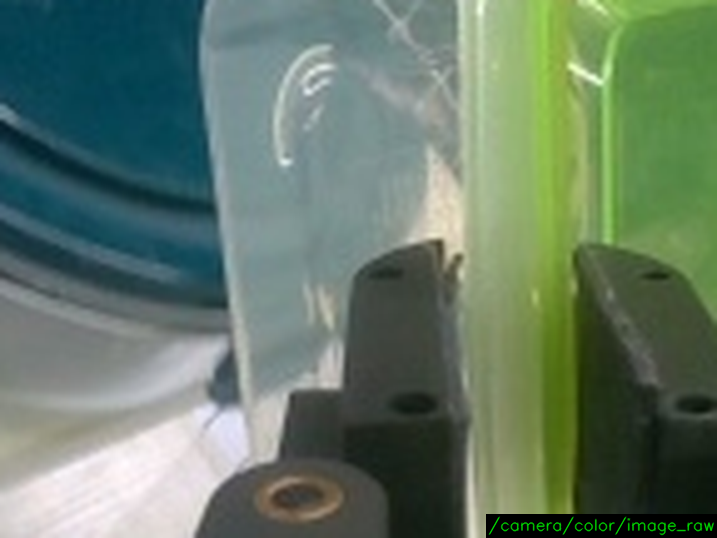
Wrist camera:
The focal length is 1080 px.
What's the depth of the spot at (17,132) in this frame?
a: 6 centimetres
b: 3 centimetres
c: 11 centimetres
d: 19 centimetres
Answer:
d
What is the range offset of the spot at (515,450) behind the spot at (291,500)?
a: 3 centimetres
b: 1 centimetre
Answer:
a
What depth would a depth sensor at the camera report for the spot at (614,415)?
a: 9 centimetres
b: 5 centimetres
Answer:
a
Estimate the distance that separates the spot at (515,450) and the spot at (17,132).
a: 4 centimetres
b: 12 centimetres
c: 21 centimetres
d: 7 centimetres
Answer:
b
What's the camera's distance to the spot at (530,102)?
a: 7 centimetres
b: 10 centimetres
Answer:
b
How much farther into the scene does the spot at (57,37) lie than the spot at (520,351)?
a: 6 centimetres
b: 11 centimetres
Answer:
b
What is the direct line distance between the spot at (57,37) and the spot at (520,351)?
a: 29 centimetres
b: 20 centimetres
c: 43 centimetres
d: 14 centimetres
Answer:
d
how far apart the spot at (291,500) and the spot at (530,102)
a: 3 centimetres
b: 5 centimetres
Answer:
b
